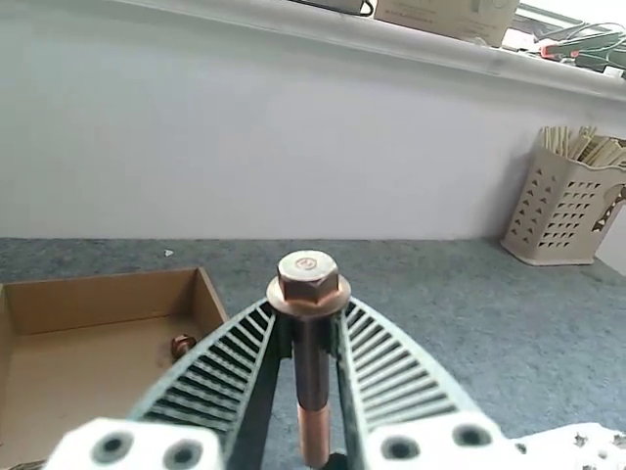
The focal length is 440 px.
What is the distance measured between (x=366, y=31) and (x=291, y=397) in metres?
0.363

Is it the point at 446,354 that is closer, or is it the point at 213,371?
the point at 213,371

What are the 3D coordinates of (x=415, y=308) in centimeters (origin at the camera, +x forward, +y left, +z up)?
(50.2, -11.5, -8.5)

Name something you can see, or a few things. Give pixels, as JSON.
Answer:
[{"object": "bolt", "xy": [308, 284]}]

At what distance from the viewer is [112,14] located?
391mm

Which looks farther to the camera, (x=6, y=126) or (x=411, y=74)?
(x=411, y=74)

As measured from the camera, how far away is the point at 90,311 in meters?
0.357

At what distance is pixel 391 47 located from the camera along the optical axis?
0.483 m

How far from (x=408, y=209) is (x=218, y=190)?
0.265 metres

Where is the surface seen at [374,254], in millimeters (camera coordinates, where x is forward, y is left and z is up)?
(601, -82, -27)

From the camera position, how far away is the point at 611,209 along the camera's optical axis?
2.135 feet

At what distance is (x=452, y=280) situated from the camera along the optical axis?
581 millimetres

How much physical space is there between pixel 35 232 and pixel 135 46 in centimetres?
21.5

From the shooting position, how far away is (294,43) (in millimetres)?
458

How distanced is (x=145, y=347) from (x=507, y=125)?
52.7 cm

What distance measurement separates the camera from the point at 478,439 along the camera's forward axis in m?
0.075

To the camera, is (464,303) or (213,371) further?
(464,303)

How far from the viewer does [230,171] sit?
49.8 centimetres
